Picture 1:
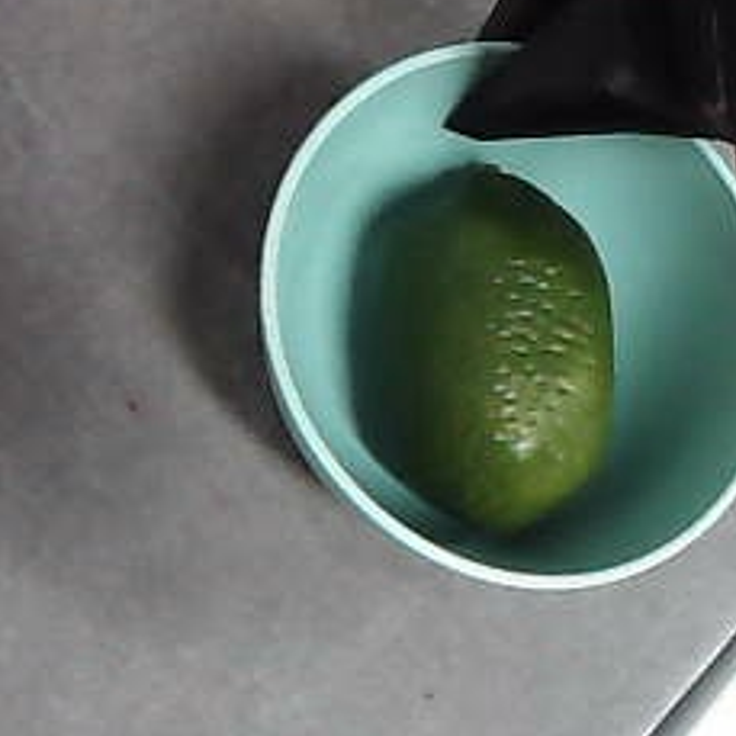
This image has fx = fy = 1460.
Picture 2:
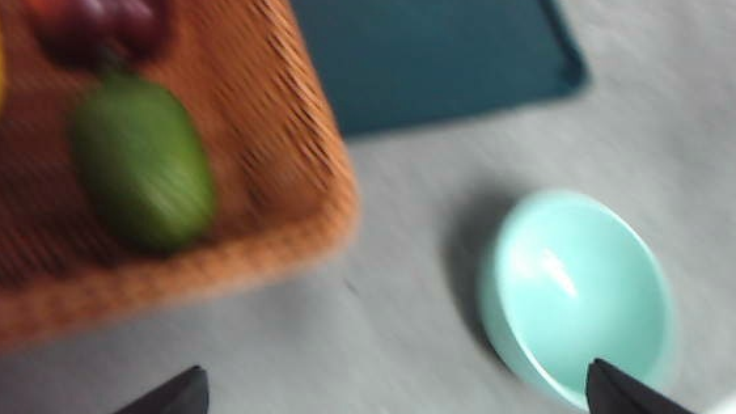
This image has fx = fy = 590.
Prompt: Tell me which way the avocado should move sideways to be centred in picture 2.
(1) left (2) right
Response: 2

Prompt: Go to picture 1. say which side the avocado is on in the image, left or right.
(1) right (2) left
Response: 1

